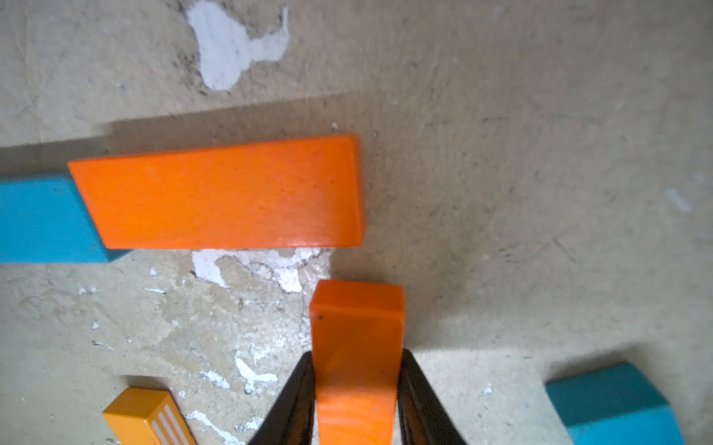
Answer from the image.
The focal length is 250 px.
Input: What's the left-right and up-down distance between where the gripper is pointing and the orange block @ (x=357, y=319)?
A: right: 0.0 inches; down: 1.2 inches
B: right: 0.0 inches; up: 1.2 inches
Output: B
